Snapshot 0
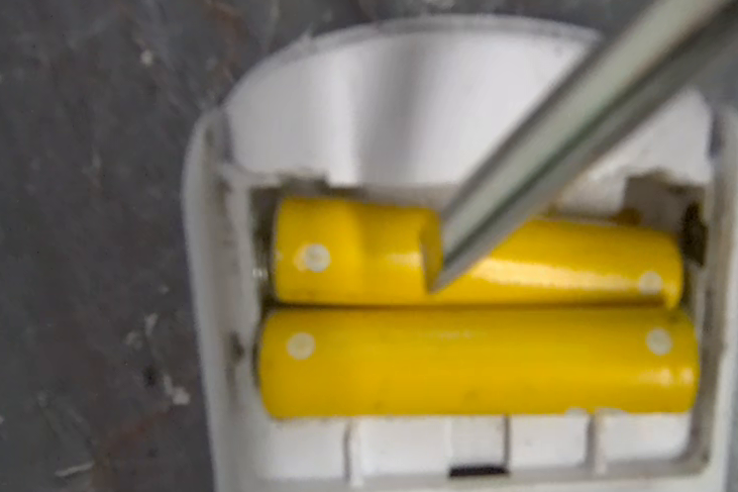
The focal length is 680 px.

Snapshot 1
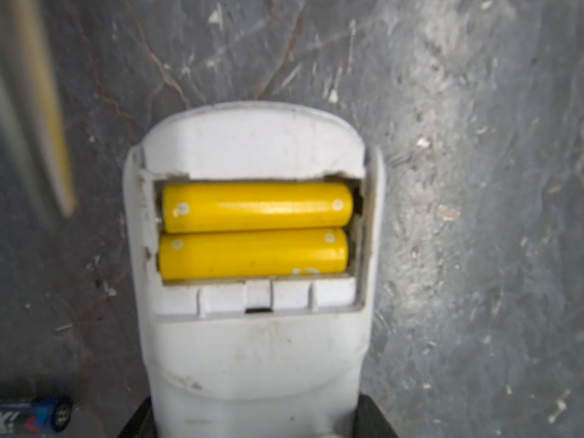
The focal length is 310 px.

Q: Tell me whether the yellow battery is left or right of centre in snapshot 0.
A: right
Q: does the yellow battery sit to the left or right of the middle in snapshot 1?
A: left
